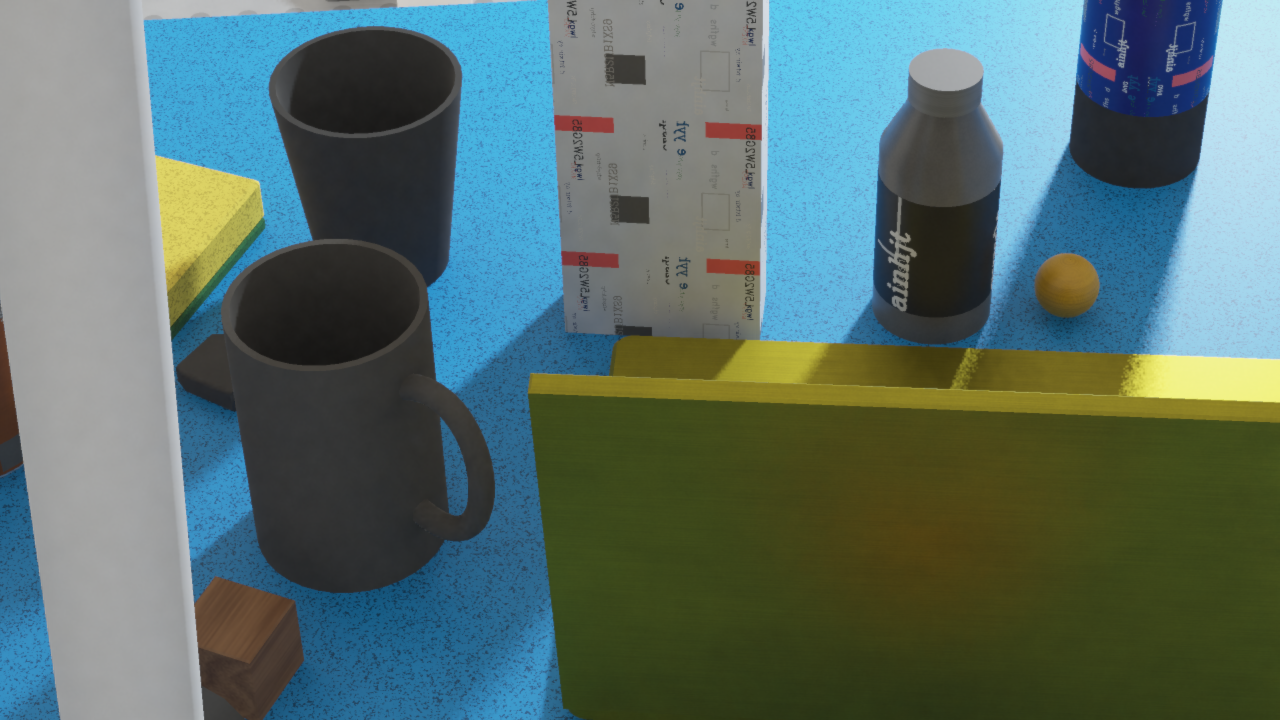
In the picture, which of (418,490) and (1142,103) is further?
(1142,103)

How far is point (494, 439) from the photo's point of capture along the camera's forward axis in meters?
1.096

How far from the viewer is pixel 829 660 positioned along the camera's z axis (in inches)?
36.78

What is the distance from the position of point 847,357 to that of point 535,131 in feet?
0.738

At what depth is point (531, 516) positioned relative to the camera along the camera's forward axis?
1062 mm

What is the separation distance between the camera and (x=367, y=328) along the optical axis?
103.8 centimetres

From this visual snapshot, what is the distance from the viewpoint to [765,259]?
1.145m

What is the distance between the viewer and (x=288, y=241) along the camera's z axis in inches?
47.15

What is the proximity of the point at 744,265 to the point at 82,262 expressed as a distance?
20.42 inches

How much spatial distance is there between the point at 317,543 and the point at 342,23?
393 millimetres

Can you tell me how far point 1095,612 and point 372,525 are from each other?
27.9 centimetres

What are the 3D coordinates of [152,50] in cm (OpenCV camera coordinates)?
(-24.0, -15.2, 131.4)

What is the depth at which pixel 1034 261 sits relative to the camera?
117.5cm

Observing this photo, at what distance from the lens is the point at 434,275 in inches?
46.09

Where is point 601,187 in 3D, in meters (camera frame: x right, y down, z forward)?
(-0.016, -0.070, 1.091)

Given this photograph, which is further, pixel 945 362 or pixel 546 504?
pixel 945 362

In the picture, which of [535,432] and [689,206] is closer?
[535,432]
